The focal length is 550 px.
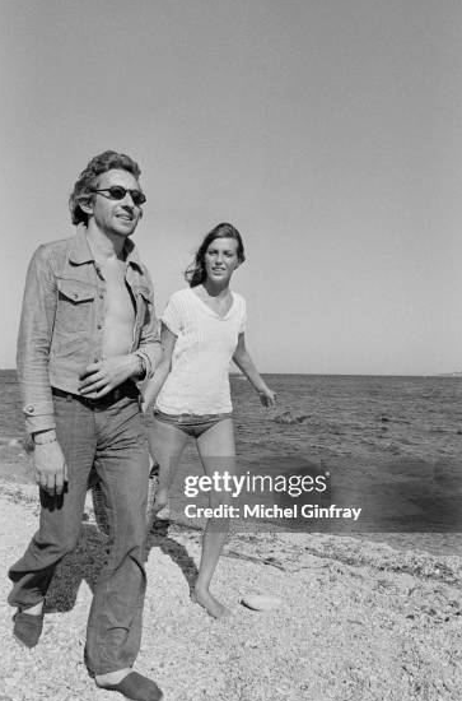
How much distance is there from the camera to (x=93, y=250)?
296cm

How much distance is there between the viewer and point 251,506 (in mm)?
9045

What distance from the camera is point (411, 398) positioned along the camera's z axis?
53.7 meters

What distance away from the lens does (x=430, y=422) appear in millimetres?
29710

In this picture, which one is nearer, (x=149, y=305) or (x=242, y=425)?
(x=149, y=305)

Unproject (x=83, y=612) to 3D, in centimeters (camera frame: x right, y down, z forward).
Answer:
(-97, 171, 353)

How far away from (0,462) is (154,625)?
34.6ft

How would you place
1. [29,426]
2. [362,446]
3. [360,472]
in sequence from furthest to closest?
[362,446] → [360,472] → [29,426]

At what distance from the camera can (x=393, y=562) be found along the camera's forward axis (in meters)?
5.29

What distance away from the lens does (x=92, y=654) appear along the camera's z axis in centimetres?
273

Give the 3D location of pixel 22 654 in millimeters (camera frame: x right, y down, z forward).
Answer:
(-1146, 1666, 2961)

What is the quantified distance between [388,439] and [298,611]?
61.0ft

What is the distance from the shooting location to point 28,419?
2644mm

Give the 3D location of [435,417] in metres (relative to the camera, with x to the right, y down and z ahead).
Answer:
(12.47, 4.07, 33.17)

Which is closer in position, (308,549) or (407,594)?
(407,594)

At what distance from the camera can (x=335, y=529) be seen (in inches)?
319

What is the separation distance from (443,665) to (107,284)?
2908 mm

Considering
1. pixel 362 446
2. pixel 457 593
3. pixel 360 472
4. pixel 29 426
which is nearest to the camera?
pixel 29 426

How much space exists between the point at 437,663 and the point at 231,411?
6.52 feet

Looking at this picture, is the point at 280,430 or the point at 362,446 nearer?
the point at 362,446

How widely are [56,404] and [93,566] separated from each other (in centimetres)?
213

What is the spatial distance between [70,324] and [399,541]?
19.5 feet

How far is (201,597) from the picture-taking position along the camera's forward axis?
3.76 meters
